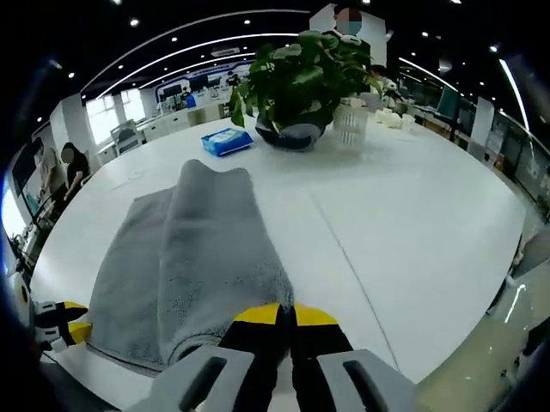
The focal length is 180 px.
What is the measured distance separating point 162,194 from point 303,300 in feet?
1.040

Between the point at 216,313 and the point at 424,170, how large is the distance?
0.527 metres

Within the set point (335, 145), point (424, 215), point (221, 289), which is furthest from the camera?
point (335, 145)

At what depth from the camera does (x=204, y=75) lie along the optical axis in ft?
12.001

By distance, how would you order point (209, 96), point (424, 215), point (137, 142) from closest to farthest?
1. point (424, 215)
2. point (137, 142)
3. point (209, 96)

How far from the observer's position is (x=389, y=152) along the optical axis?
43.3cm

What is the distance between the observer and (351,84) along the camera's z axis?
0.296 metres

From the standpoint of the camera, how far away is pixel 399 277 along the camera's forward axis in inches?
6.64

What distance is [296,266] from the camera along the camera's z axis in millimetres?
195

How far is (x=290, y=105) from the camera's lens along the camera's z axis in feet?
1.058

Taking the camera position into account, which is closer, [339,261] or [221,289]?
[221,289]

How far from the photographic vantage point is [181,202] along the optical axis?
0.229 meters

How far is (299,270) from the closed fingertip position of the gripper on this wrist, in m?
0.064

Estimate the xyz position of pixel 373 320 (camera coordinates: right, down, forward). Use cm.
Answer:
(8.7, 9.8, 13.9)

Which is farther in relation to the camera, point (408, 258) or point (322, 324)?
point (408, 258)

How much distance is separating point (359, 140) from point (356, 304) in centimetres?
36.6

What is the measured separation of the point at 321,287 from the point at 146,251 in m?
0.228

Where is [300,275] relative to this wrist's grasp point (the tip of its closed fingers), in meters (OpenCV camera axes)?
(0.007, 0.005, 0.058)

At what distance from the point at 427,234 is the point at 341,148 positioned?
11.45 inches

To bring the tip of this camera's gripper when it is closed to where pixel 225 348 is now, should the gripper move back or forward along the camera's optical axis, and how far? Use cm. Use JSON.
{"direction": "back", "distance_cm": 7.0}

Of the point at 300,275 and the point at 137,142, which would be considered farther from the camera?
the point at 137,142

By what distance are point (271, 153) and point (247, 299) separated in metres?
0.370

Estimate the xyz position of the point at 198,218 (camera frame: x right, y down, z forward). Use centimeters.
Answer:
(-11.1, -0.1, 22.1)

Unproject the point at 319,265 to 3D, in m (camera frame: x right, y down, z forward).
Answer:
(0.040, 0.051, 0.194)

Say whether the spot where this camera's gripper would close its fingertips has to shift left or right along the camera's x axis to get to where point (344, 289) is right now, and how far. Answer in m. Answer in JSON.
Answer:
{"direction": "right", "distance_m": 0.052}

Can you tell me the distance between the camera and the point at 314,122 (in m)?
0.351

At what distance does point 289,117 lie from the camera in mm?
353
